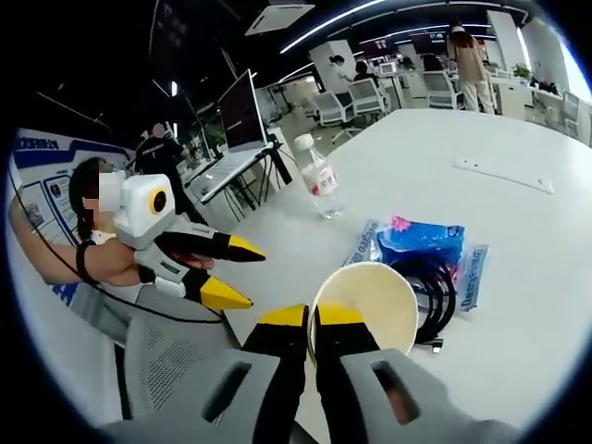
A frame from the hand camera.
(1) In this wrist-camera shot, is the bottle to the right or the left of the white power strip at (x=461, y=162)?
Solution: left
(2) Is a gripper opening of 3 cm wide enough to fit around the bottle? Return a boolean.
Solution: false
